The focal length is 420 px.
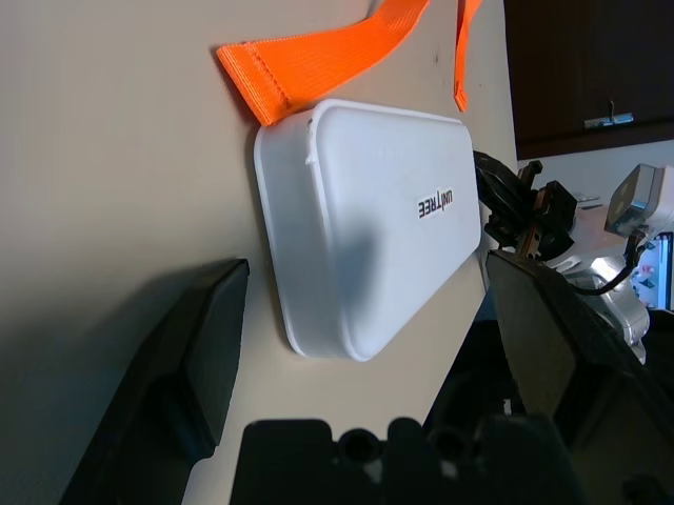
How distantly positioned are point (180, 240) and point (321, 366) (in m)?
0.08

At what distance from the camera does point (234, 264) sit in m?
0.12

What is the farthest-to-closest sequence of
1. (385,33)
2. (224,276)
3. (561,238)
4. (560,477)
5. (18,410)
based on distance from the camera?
(561,238) → (385,33) → (224,276) → (18,410) → (560,477)

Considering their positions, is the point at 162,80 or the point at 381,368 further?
the point at 381,368

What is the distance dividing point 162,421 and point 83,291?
3.4 centimetres

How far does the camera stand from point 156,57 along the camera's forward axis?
0.339ft

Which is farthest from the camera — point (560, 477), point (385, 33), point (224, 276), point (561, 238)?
point (561, 238)

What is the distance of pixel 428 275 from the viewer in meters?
0.20

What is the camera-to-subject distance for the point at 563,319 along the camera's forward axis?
0.08 meters

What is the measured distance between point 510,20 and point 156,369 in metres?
2.60

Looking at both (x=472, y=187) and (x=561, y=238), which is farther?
(x=561, y=238)

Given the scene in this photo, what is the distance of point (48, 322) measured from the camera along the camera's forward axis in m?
0.08

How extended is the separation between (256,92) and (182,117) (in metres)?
0.03

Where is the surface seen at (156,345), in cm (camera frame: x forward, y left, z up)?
(8.2, 3.6, -1.8)

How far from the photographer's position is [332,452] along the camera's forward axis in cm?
6.2

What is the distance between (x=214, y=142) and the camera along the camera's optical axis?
12.0 centimetres

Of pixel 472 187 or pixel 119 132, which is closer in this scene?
pixel 119 132

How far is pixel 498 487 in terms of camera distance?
0.184 ft

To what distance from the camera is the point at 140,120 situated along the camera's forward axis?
0.326ft

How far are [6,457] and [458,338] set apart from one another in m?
0.33

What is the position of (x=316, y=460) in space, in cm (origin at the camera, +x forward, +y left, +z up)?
(6.1, 0.3, -3.0)

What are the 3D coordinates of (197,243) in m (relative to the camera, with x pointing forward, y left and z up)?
(0.114, 0.039, 0.003)

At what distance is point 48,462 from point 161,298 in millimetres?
40
